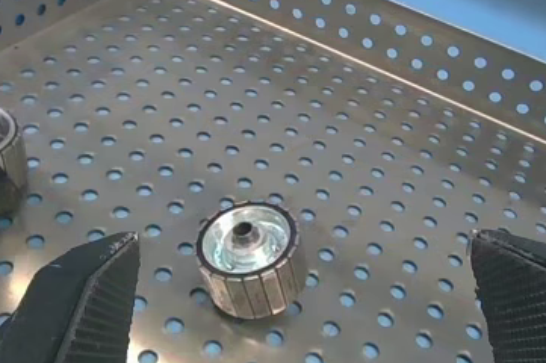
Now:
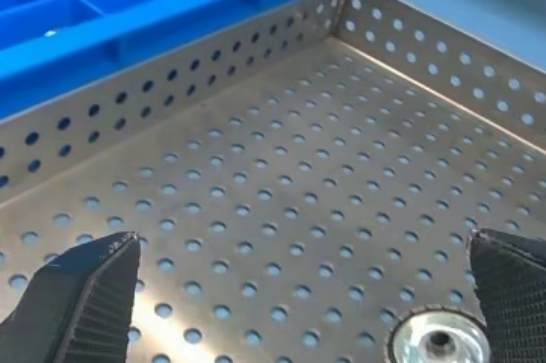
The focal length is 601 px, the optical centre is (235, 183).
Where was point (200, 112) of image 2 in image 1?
[11, 55]
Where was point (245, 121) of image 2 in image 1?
[62, 61]
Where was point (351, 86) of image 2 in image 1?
[174, 18]
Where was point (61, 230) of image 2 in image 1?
out of view
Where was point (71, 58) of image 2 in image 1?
out of view
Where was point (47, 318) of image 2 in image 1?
on the gripper
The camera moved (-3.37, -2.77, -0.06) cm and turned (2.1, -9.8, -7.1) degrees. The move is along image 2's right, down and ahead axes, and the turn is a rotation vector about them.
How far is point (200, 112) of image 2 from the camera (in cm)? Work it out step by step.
In image 1: (11, 55)
Lens distortion: small
Without the rotation = (11, 55) rotated by (-2.1, 9.8, 7.1) degrees = (138, 64)
Parallax in x = 138 − 200 = -62 px
Pixels from centre = 138 − 235 = -97 px
Depth = (focal length × move right − pixels from centre × move ahead) ÷ parallax = (601 × (-3.37) − (-97) × (-0.06)) ÷ (-62) = (-2025.37 − 5.82) ÷ (-62) = -2031.19 ÷ (-62) = 32.8 cm
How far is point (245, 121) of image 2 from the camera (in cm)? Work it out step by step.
In image 1: (62, 61)
Lens distortion: small
Without the rotation = (62, 61) rotated by (-2.1, 9.8, 7.1) degrees = (184, 74)
Parallax in x = 184 − 245 = -61 px
Pixels from centre = 184 − 235 = -51 px
Depth = (focal length × move right − pixels from centre × move ahead) ÷ parallax = (601 × (-3.37) − (-51) × (-0.06)) ÷ (-61) = (-2025.37 − 3.06) ÷ (-61) = -2028.43 ÷ (-61) = 33.3 cm
